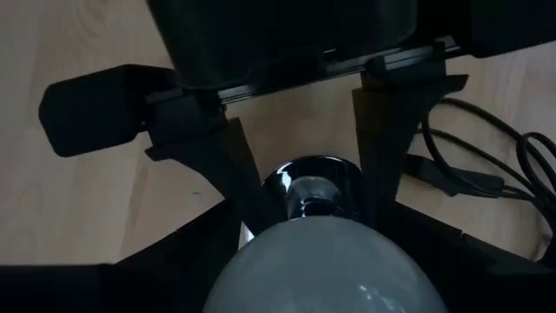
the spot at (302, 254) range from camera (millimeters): 61
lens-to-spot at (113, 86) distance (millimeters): 86
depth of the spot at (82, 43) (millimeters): 198
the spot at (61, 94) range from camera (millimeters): 84
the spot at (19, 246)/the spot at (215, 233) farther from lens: spot at (19, 246)
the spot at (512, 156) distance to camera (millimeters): 204
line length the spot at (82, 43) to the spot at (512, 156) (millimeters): 319
